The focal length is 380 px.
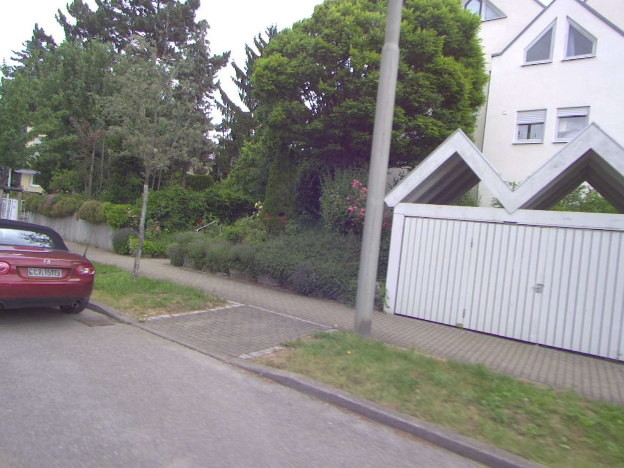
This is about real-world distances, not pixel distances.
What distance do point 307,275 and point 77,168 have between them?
1624 centimetres

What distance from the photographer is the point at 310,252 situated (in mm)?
10092

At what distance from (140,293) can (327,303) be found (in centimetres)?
384

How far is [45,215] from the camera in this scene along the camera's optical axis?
669 inches

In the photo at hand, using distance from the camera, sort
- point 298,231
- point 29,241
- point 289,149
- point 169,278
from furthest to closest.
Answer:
1. point 289,149
2. point 298,231
3. point 169,278
4. point 29,241

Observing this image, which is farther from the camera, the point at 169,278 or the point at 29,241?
the point at 169,278

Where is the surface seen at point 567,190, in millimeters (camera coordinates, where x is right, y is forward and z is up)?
(5904, 8549, 966)

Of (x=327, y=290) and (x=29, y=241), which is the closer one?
(x=29, y=241)

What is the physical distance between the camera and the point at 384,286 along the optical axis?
8.34 m

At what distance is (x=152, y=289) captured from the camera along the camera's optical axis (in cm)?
786

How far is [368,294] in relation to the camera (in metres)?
5.85

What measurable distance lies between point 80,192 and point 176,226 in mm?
5904

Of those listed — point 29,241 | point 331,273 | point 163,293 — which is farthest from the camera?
point 331,273

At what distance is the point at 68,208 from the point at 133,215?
3.64 meters

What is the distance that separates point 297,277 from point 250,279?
5.90ft

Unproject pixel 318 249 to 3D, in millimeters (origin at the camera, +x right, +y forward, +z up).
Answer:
(168, 10091, -378)

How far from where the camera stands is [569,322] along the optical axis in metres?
6.34

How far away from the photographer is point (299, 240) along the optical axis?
415 inches

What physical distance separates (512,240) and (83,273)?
706 cm

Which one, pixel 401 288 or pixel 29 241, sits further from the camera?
pixel 401 288

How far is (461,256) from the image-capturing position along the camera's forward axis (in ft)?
24.5

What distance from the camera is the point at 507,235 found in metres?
7.02

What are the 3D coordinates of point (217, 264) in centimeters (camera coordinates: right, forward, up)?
(-270, 1125, -84)
